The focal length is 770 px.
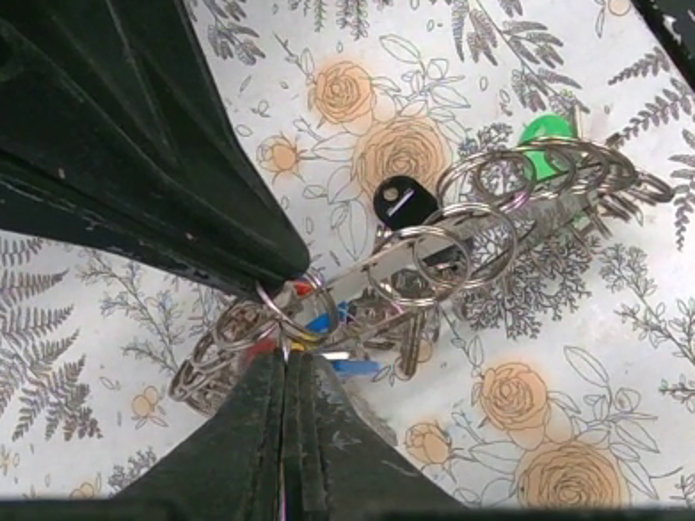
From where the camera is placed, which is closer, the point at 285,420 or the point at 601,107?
the point at 285,420

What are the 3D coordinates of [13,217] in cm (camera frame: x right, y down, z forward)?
(-5.6, -0.7, 12.4)

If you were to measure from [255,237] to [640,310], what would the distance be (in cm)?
19.4

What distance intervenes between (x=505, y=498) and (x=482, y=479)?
1.1 centimetres

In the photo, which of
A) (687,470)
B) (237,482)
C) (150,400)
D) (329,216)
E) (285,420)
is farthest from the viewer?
(150,400)

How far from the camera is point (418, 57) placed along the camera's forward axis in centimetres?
32.6

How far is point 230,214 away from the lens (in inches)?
5.73

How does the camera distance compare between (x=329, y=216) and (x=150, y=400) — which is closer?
(x=329, y=216)

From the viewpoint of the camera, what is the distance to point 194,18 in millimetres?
360

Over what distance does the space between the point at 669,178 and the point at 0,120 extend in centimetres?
25.1

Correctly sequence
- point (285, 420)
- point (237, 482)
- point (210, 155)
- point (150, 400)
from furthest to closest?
point (150, 400)
point (210, 155)
point (285, 420)
point (237, 482)

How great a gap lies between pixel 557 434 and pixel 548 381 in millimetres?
21

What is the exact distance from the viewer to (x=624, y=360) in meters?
0.29

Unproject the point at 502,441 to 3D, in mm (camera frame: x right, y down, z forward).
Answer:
(61, 72, 305)

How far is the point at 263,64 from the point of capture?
0.35m

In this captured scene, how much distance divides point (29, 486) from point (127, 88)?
303mm

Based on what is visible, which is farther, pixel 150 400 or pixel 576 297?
pixel 150 400

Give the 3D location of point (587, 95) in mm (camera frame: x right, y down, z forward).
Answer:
(93, -64, 304)

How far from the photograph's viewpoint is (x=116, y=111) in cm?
13.4

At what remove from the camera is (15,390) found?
0.38 meters

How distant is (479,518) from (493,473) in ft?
0.94

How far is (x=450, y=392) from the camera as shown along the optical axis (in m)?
0.31

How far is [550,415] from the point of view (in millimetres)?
300
